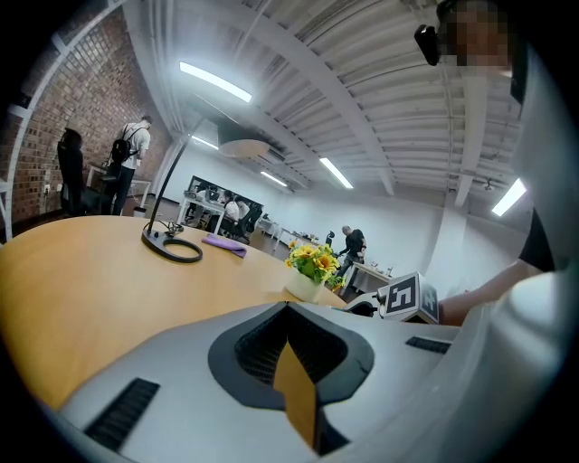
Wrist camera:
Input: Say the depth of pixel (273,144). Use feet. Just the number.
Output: 11.6
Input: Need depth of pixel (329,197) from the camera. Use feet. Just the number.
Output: 14.8
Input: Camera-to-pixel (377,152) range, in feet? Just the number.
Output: 6.4
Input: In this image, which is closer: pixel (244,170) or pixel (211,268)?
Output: pixel (211,268)
